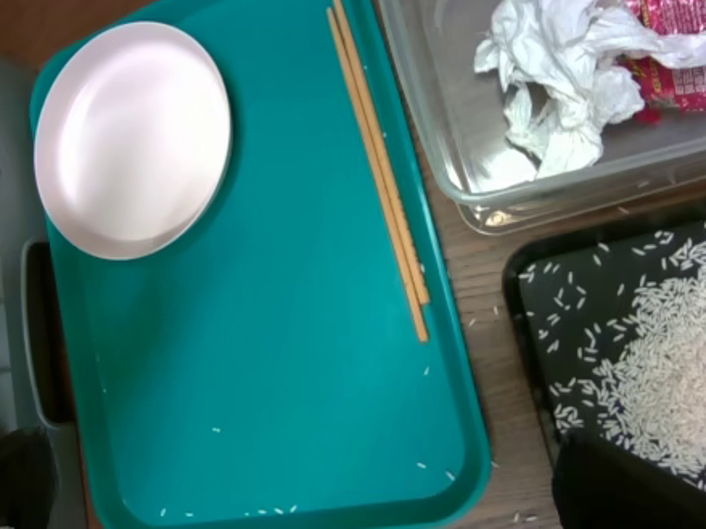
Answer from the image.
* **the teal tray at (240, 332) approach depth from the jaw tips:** 10.1 inches
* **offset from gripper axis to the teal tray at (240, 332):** 1.9 inches to the left; 5.3 inches down
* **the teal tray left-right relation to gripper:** Left
